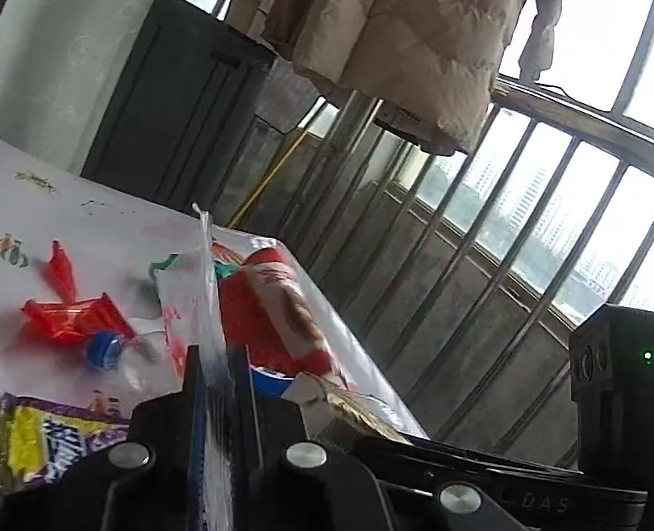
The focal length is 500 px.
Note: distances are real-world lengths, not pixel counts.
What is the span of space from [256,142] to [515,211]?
1014 millimetres

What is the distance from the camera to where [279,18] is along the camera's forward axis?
102.9 cm

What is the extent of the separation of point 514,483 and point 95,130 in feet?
3.336

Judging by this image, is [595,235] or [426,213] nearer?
[595,235]

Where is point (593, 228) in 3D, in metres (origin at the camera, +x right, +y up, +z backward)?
(0.618, 0.074, -1.011)

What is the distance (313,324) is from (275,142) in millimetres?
1527

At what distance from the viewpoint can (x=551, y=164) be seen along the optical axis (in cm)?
115.3

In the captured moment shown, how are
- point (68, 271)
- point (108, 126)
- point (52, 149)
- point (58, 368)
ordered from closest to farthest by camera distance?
point (58, 368)
point (68, 271)
point (52, 149)
point (108, 126)

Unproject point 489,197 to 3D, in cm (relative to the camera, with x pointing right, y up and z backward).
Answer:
(44.7, 17.7, -128.2)

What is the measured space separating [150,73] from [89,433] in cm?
87.1

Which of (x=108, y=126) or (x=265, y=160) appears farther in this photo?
(x=265, y=160)

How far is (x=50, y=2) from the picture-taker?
0.668 metres

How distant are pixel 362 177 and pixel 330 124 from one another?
301 millimetres

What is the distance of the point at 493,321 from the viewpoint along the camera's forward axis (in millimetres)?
1204

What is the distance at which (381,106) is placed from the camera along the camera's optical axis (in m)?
1.135

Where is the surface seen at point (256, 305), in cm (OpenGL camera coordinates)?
(-6.7, -3.9, -47.0)

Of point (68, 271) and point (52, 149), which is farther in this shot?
point (52, 149)

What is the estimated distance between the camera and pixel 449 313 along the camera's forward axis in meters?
1.319

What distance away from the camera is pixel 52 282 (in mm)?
403

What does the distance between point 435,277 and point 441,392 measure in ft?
1.053

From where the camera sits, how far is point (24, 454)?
0.235m

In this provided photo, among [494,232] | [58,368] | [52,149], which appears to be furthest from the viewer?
[494,232]

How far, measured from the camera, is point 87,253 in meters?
0.486
